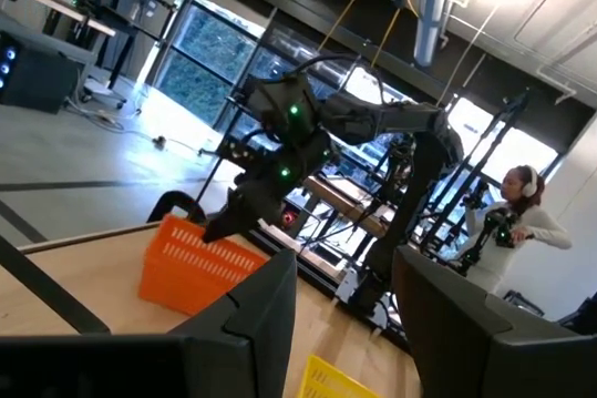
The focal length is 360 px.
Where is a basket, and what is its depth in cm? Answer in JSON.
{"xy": [210, 264], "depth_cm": 46.2}
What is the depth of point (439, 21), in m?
3.662
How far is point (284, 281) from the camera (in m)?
0.082
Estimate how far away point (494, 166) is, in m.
4.304
